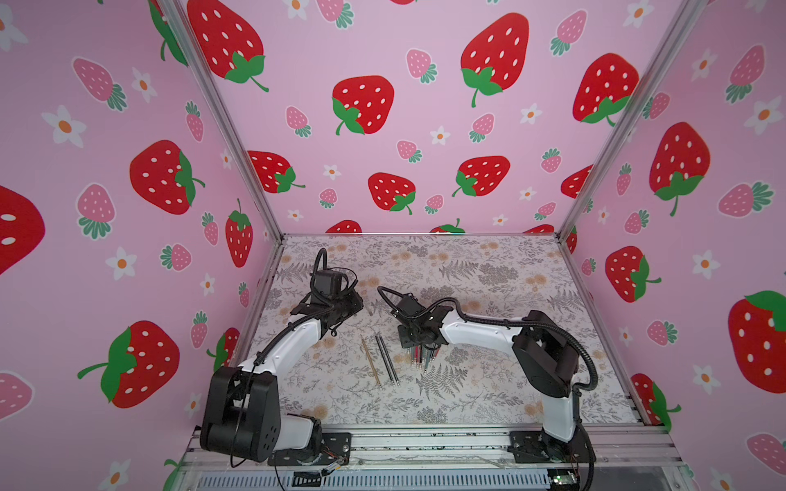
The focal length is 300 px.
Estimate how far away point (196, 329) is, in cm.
79.4
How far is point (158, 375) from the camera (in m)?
0.672
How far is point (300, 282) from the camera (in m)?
1.095
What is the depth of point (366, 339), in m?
0.950
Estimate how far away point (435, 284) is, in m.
1.090
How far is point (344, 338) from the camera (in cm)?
95.1
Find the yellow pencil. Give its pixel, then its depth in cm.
(376, 375), 87.4 cm
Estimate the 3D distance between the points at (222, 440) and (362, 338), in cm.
54.0
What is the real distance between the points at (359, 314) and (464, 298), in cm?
36.6
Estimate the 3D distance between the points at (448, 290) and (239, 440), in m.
0.768
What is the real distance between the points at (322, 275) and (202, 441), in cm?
36.2
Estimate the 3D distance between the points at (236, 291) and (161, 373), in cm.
35.1
